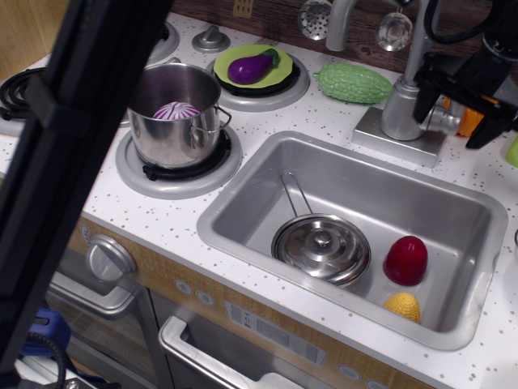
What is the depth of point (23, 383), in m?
0.268
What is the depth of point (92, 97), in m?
0.151
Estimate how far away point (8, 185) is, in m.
0.166
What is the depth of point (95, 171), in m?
0.168
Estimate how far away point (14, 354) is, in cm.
19.0
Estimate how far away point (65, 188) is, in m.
0.163
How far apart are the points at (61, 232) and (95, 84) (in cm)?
5.5
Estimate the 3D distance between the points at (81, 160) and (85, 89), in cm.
2.5
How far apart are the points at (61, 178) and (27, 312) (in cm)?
5.8
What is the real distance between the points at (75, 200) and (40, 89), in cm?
3.8
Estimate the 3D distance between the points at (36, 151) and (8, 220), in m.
0.027
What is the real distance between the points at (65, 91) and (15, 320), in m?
0.090
